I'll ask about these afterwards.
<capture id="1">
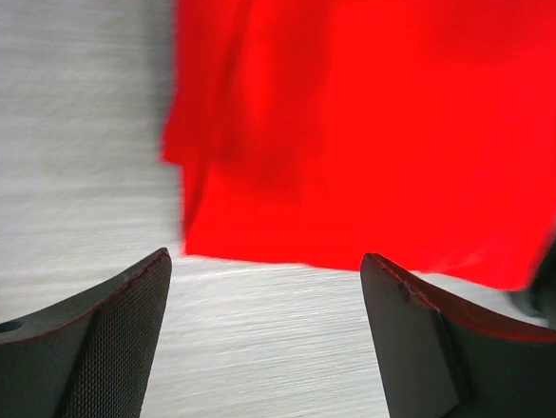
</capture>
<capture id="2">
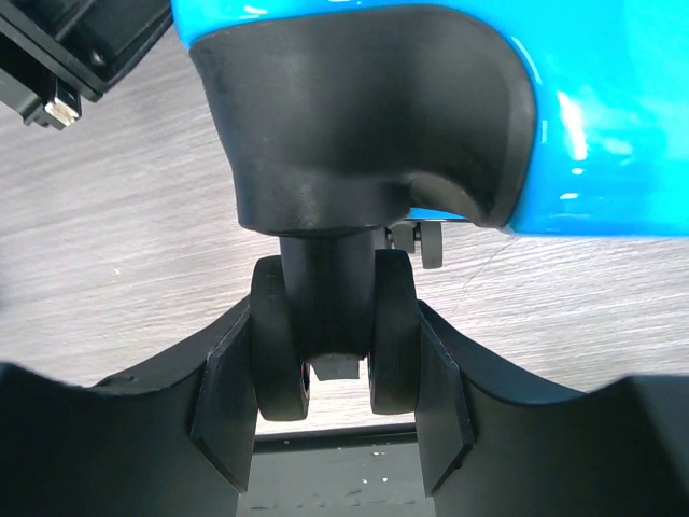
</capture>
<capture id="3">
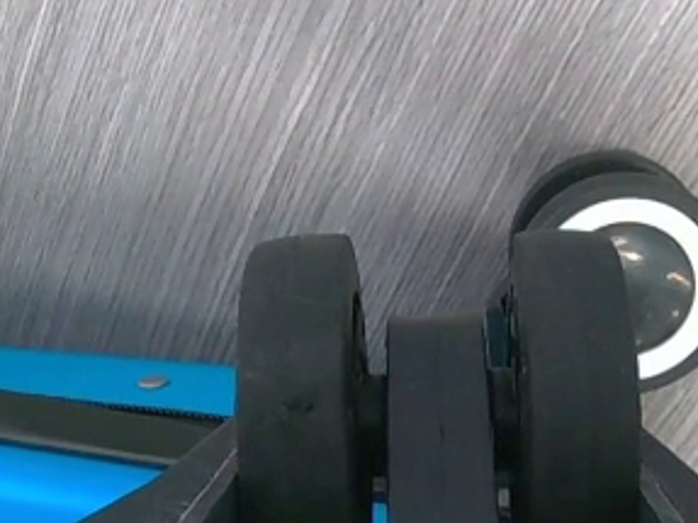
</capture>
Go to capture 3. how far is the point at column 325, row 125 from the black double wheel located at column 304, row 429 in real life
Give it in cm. 19.1 cm
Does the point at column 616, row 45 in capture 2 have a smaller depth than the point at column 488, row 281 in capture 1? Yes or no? yes
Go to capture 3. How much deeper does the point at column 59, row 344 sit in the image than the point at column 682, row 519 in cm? 25.3 cm
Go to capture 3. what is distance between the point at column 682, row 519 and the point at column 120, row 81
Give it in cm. 25.7 cm
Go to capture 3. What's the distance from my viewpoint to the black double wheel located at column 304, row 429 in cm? 11.0 cm
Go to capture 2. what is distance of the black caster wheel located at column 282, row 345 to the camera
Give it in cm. 11.2 cm
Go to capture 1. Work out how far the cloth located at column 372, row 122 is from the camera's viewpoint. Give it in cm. 17.7 cm
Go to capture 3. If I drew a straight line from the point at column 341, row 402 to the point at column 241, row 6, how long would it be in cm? 20.6 cm
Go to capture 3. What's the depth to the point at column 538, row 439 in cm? 10.8 cm
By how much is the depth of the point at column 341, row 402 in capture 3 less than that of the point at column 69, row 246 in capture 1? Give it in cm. 6.8 cm
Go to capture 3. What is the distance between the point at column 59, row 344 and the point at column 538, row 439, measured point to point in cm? 27.2 cm
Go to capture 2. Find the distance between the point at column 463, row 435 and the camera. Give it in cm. 8.0 cm
